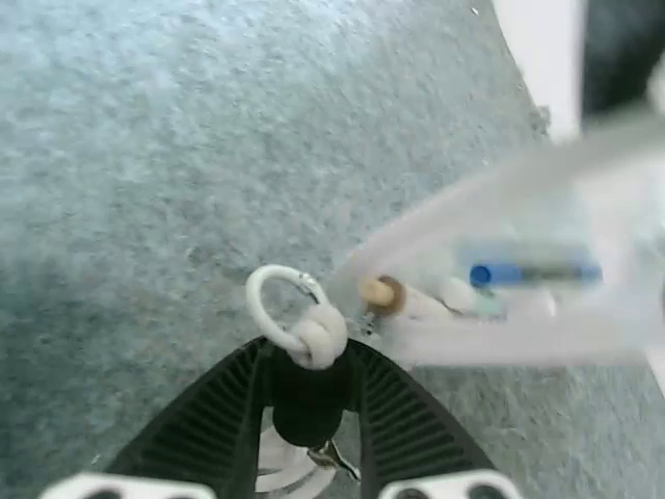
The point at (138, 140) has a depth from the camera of 9 inches.
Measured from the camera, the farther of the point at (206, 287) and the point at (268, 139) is the point at (268, 139).
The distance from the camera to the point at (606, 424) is 13 inches.
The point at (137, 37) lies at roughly 10 inches from the camera.
